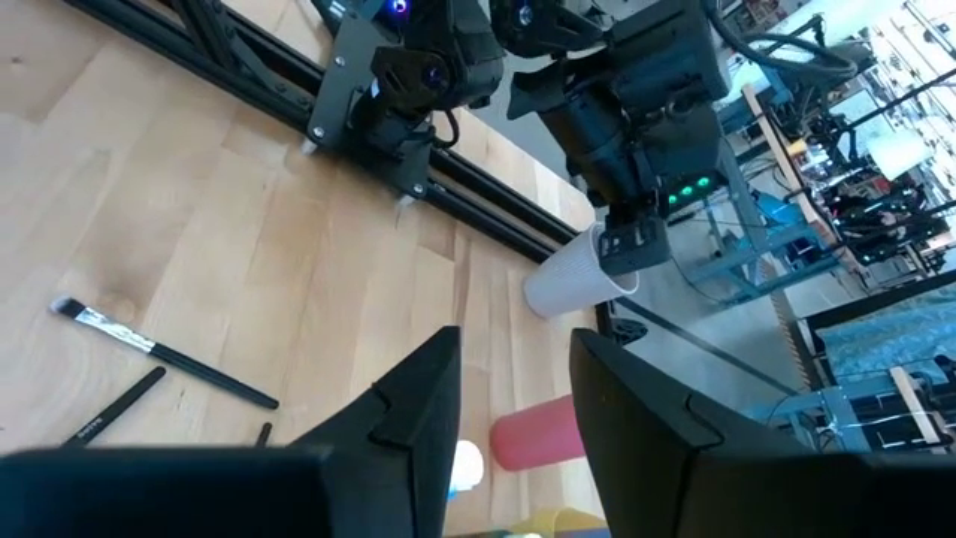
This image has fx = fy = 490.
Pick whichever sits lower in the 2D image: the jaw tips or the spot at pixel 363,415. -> the spot at pixel 363,415
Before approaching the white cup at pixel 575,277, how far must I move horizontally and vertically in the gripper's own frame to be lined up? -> right: 0.093 metres; down: 0.134 metres
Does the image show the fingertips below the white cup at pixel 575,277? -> yes
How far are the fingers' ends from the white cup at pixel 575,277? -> 0.408 metres
